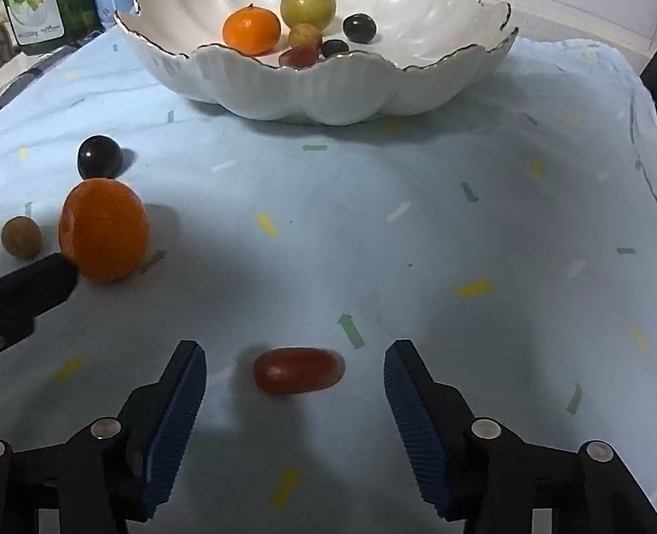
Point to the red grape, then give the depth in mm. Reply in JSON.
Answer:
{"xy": [298, 369], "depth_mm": 139}

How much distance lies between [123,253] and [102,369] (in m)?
0.048

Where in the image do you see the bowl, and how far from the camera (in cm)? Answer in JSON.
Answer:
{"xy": [423, 90], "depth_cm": 19.1}

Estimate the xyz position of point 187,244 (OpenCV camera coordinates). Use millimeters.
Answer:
(-64, -10, 181)

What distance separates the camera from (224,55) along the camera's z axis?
16.3cm

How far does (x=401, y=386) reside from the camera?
104 mm

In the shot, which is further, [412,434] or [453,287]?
[453,287]

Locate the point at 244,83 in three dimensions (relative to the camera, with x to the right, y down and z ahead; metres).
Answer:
(-0.040, -0.088, 0.183)

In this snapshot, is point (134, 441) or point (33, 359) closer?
point (134, 441)

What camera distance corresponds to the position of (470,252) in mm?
184

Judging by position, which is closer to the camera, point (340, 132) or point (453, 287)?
point (453, 287)

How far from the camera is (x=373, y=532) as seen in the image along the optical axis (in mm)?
113

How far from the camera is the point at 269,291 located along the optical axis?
0.553 ft

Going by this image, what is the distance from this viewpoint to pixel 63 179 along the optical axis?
0.206 m

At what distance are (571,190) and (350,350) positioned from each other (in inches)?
6.70

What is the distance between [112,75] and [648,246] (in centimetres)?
41.2

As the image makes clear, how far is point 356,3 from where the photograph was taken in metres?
0.331

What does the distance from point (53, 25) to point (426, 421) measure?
19.65 inches

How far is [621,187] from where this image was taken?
0.224 metres
